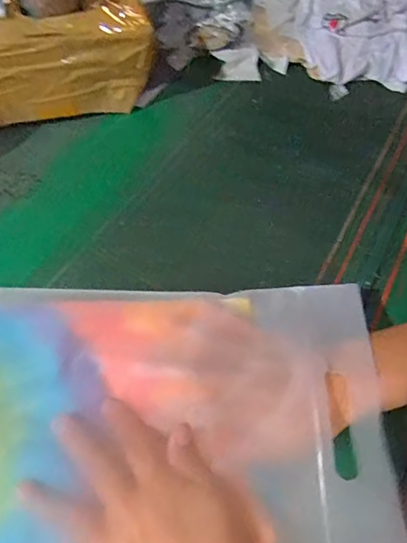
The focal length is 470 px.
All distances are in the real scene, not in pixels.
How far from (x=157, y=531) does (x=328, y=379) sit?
15.2 cm

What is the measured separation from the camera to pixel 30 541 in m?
0.313

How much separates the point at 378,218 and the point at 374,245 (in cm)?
3.7

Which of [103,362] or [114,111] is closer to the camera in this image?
[103,362]

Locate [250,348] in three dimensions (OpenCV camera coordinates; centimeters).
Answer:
(3.8, 6.1, 37.5)

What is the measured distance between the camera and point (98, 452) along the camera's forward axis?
331 millimetres

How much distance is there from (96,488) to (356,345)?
0.208 meters

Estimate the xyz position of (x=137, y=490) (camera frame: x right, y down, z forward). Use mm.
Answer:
(-42, 140, 312)

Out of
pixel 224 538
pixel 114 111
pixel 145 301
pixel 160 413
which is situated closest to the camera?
pixel 224 538

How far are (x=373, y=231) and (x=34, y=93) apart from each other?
47.2cm

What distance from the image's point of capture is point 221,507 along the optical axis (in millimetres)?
303

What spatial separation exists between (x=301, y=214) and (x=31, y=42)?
1.290 ft

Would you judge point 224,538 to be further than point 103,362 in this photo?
No

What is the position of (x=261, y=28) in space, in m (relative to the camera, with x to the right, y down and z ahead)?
(0.087, -0.362, 0.669)

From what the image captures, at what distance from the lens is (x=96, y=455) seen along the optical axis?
33.0cm

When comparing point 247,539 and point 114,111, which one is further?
point 114,111

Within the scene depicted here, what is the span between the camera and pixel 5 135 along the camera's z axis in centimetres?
55.2

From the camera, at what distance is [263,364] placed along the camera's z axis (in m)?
0.363

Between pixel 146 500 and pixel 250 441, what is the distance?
7.8 cm

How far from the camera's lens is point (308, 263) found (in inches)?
26.35

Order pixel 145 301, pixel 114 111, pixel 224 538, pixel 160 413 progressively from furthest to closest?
pixel 114 111
pixel 145 301
pixel 160 413
pixel 224 538

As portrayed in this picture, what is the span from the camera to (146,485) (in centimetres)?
31.4

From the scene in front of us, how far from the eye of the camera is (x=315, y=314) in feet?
1.263
